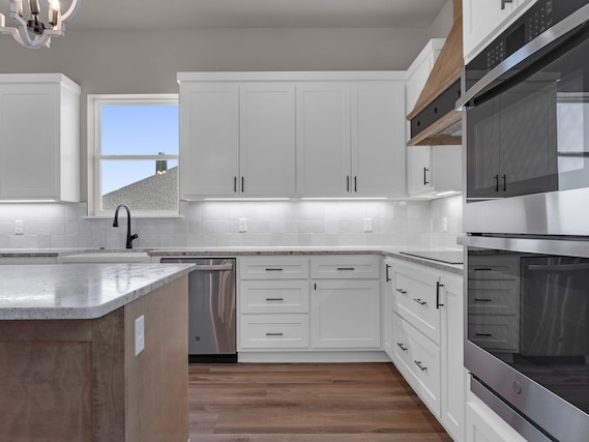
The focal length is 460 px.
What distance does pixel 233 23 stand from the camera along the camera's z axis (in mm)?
4157

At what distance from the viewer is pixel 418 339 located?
268cm

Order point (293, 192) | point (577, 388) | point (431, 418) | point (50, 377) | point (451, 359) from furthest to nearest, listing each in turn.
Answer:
1. point (293, 192)
2. point (431, 418)
3. point (451, 359)
4. point (50, 377)
5. point (577, 388)

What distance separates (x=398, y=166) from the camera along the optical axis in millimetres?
3930

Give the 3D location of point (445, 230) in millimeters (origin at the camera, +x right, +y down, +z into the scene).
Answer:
(1213, 75, 3715)

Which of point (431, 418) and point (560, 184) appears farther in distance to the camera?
point (431, 418)

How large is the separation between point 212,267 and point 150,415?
7.02 ft

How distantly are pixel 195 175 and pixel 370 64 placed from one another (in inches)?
75.6

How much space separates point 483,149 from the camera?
4.32ft

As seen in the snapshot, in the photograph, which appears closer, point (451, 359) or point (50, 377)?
point (50, 377)

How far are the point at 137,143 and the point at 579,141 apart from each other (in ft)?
13.4

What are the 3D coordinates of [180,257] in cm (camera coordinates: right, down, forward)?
(-90, 28, 359)

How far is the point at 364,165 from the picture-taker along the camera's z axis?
3.93 metres

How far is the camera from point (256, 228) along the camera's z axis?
13.9ft

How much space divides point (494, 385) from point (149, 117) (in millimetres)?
3924

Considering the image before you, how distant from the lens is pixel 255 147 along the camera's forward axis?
390cm

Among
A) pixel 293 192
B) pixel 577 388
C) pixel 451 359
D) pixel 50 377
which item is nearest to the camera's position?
pixel 577 388

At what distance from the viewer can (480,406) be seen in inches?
55.9

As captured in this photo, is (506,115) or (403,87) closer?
(506,115)

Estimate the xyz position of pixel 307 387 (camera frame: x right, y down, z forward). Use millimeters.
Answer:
(89, 1108, 3053)

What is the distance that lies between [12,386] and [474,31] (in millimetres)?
1696

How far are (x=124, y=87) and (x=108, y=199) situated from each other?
106 centimetres

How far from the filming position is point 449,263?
2.16 meters
